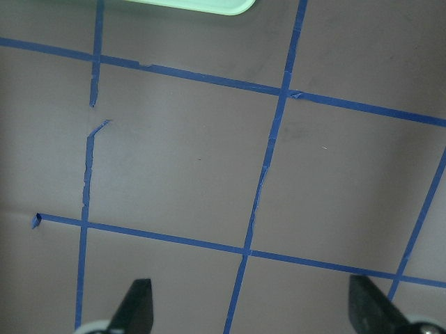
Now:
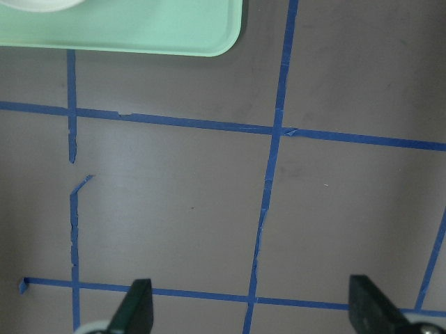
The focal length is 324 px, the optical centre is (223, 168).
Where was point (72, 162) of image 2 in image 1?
[92, 106]
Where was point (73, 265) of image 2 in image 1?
[84, 205]
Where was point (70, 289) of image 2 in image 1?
[79, 227]
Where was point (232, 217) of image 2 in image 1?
[235, 171]
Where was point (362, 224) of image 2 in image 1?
[354, 188]
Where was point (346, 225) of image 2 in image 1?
[340, 188]
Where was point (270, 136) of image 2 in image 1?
[277, 96]
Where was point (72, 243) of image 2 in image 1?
[84, 184]
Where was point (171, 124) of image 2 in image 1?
[187, 78]
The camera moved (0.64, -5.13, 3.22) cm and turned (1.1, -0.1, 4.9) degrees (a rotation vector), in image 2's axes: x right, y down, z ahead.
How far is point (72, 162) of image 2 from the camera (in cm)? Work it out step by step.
In image 1: (92, 106)
Lens distortion: small
Without the rotation = (92, 106) rotated by (-1.1, 0.1, -4.9) degrees = (89, 124)
Shift in y = 124 − 162 = -38 px
Pixels from centre = 124 − 168 = -44 px
Depth = (focal length × move down − pixels from centre × move ahead) ÷ shift = (324 × (-5.13) − (-44) × 3.22) ÷ (-38) = (-1662.12 − (-141.68)) ÷ (-38) = -1520.44 ÷ (-38) = 40.0 cm
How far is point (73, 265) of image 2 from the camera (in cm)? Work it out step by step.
In image 1: (84, 205)
Lens distortion: small
Without the rotation = (84, 205) rotated by (-1.1, 0.1, -4.9) degrees = (88, 223)
Shift in y = 223 − 265 = -42 px
Pixels from centre = 223 − 168 = 55 px
Depth = (focal length × move down − pixels from centre × move ahead) ÷ shift = (324 × (-5.13) − 55 × 3.22) ÷ (-42) = (-1662.12 − 177.1) ÷ (-42) = -1839.22 ÷ (-42) = 43.8 cm
